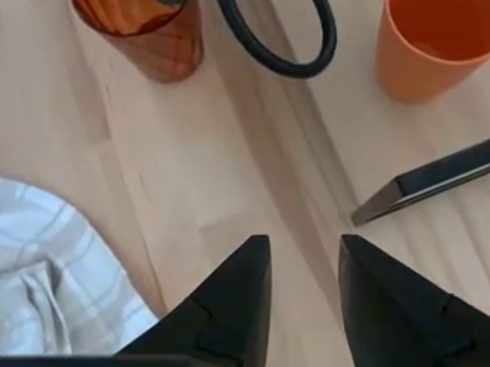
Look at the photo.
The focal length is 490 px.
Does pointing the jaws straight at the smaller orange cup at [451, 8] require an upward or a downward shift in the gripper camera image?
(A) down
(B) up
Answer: B
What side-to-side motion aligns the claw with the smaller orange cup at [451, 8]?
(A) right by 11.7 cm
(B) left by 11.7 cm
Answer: A
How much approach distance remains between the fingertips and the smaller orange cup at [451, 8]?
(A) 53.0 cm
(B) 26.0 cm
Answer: B
